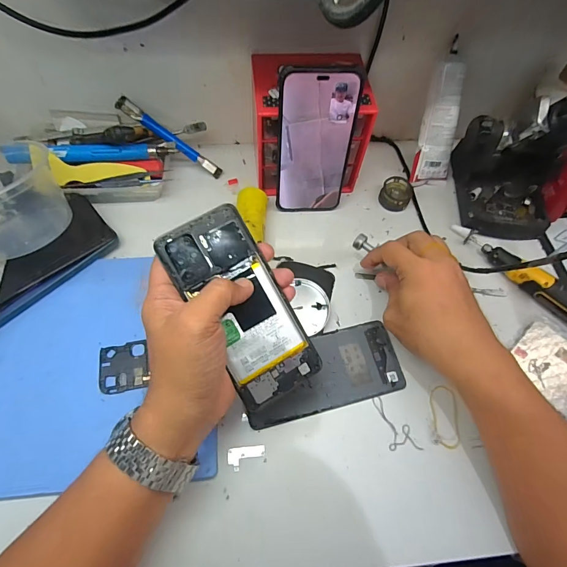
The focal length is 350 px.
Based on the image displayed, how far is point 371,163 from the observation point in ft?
1.58

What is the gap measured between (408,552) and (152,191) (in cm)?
44.3

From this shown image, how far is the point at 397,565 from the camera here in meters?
0.28

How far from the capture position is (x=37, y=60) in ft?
1.31

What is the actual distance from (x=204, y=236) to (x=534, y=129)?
0.35 metres

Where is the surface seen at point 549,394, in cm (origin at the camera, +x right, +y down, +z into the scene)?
(25.6, 10.7, 34.1)

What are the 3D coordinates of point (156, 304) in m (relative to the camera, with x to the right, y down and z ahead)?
(-0.093, 0.015, 0.257)

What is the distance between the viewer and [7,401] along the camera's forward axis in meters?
0.31

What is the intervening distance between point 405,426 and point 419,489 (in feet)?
0.17

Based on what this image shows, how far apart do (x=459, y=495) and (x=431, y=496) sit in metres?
0.02

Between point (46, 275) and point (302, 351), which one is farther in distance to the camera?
point (46, 275)

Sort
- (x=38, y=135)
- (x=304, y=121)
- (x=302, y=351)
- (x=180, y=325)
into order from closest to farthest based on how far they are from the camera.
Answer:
(x=180, y=325) → (x=302, y=351) → (x=304, y=121) → (x=38, y=135)

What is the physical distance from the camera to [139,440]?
232 mm

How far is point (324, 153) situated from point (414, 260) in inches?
6.16

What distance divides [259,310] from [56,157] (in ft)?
1.00

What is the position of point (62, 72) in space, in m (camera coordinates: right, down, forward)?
(-0.257, -0.246, 0.411)

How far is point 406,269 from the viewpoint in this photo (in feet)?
1.01

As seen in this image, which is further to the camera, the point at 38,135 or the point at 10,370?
the point at 38,135

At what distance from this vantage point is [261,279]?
0.948 feet

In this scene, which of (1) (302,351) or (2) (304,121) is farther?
(2) (304,121)

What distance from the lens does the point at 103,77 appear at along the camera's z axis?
420 millimetres

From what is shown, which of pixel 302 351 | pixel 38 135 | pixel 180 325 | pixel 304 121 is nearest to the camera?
pixel 180 325

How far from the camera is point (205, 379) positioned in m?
0.23
